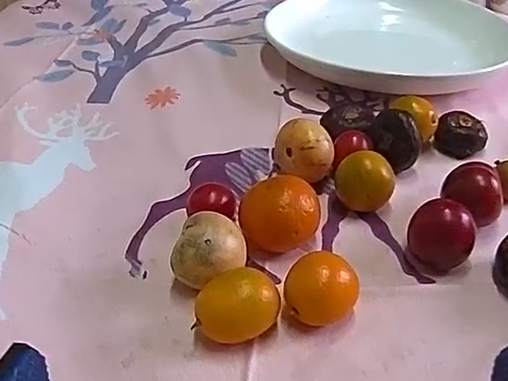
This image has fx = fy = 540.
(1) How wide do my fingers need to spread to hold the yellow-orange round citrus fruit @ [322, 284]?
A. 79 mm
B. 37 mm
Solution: B.
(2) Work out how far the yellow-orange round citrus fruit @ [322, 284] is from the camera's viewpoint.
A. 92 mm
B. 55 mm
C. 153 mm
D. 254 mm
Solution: D.
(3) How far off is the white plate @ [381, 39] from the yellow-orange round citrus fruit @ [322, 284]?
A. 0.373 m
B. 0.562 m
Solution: A.
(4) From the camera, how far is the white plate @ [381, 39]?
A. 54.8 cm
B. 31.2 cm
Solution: A.
